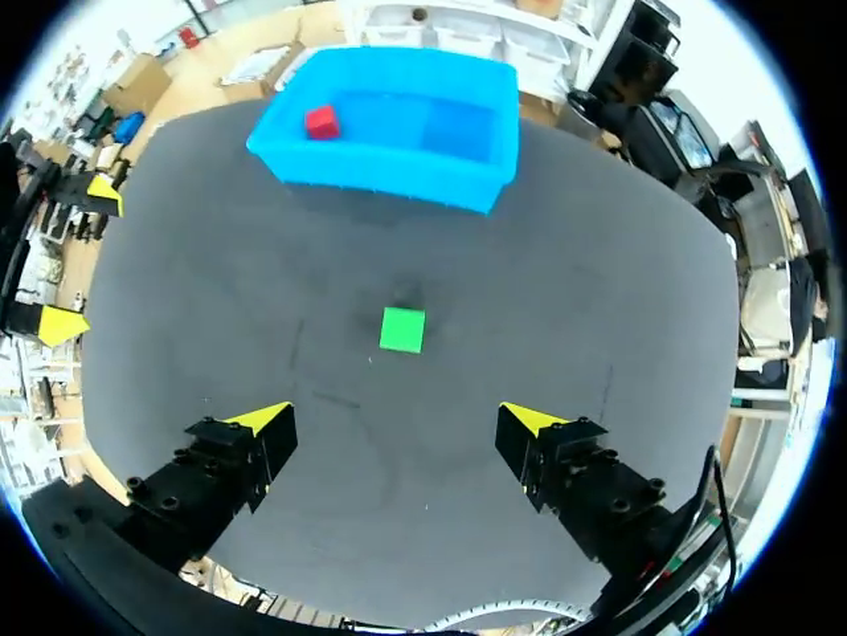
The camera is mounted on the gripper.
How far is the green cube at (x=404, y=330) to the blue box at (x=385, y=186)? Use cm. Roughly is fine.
The distance is about 13 cm.
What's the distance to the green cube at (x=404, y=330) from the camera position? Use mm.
Approximately 199 mm.
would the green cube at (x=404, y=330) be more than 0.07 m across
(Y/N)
N.
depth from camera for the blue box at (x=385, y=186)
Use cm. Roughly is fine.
Looks like 23 cm.
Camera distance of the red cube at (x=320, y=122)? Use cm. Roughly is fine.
23 cm from the camera.
